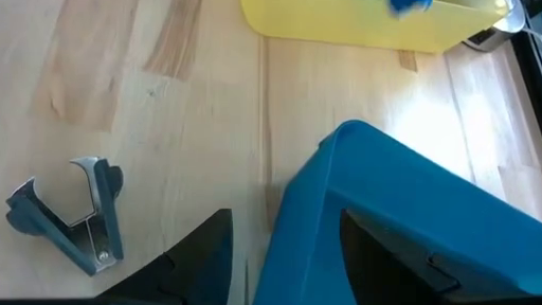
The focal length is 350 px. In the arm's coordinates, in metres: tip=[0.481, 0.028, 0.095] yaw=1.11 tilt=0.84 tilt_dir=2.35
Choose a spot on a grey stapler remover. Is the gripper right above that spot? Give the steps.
Grey stapler remover: at (73, 221)
Going straight down, the gripper lands at: (217, 271)
Gap right in the image ≈ -0.078 m
Gap up in the image ≈ 0.020 m
Image right, in the arm's axes = (cos(yaw), sin(yaw)) = (cos(1.11), sin(1.11)) = (0.445, 0.896)
Image up, in the arm's axes = (-sin(yaw), cos(yaw)) = (-0.896, 0.445)
Move = gap right × image right + gap up × image up = -0.078 × (0.445, 0.896) + 0.020 × (-0.896, 0.445) = (-0.053, -0.061) m
Goal = tip + move = (0.481, 0.028) + (-0.053, -0.061) = (0.428, -0.033) m
Distance to move = √((-0.053)² + (-0.061)²) = 0.081 m
Lined up (within 0.02 m)? 0.081 ≥ 0.02, so no
